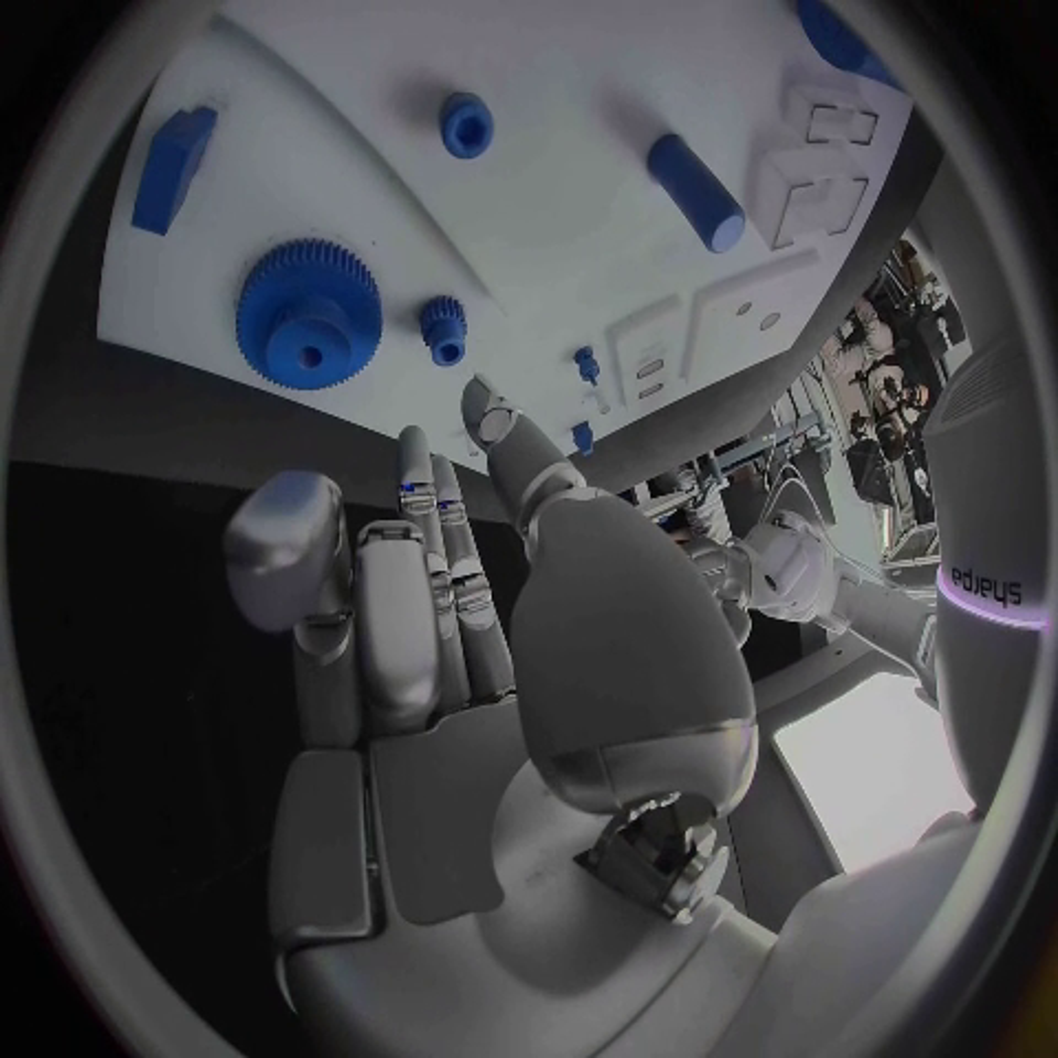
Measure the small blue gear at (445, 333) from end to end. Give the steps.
Physical size ~ 2.6 cm
Endpoints: (436, 299), (453, 365)
Size in the image = sqrt((453 - 436)**2 + (365 - 299)**2) = 68 px
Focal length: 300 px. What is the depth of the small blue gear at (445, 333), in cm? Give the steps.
Distance = focal length * physical size / size in the image = 300 * 2.6 / 68 = 11.5 cm
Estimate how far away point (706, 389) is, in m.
0.305
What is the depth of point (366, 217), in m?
0.074
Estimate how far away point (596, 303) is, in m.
0.147
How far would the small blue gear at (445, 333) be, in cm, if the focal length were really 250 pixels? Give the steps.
Distance = focal length * physical size / size in the image = 250 * 2.6 / 68 = 9.6 cm
